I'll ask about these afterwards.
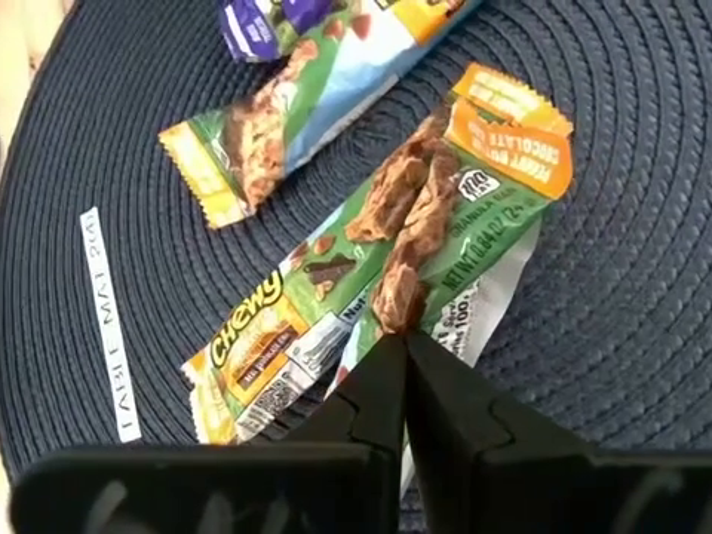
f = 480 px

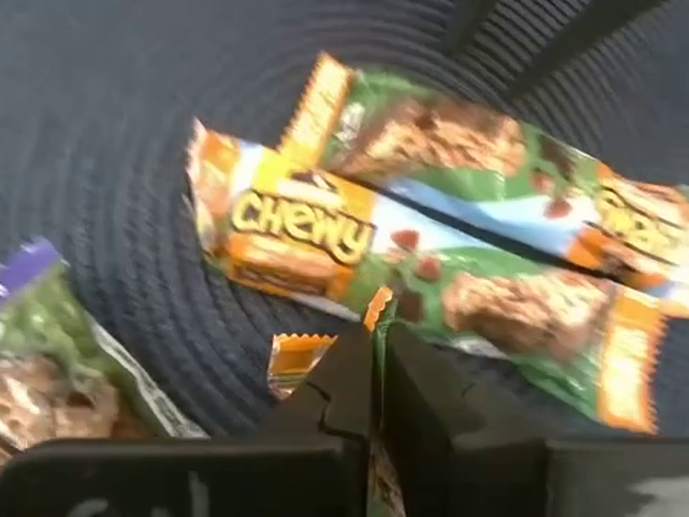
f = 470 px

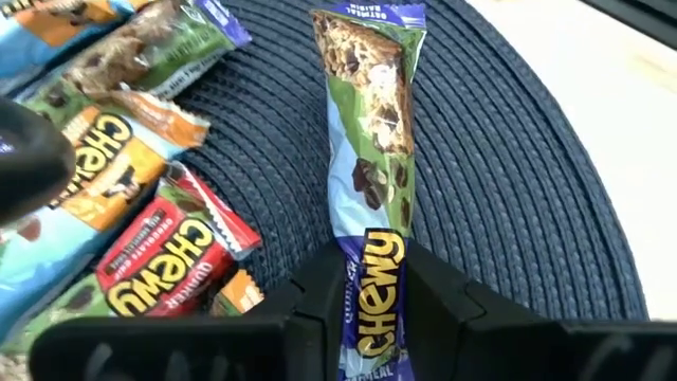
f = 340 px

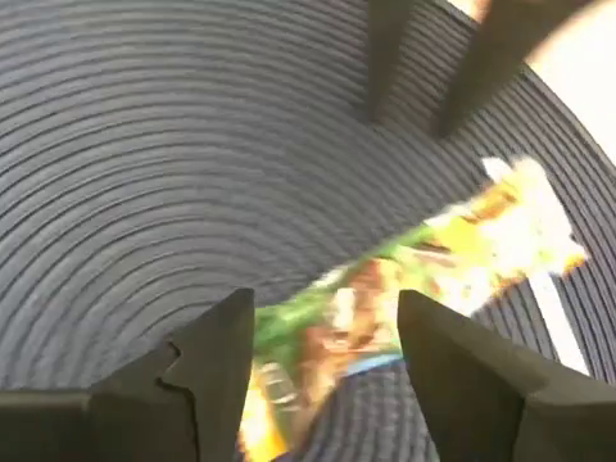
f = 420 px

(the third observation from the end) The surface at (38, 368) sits 9.3 centimetres from the camera.
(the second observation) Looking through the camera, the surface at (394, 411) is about 8.3 centimetres away.
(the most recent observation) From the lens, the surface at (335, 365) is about 13.2 centimetres away.
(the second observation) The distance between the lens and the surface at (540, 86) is 16.5 centimetres.
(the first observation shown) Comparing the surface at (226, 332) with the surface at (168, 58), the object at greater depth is the surface at (168, 58).
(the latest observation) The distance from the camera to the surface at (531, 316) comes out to 15.7 centimetres.
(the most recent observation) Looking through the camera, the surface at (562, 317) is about 15.8 centimetres away.
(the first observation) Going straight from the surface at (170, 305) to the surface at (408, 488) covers 10.7 centimetres.
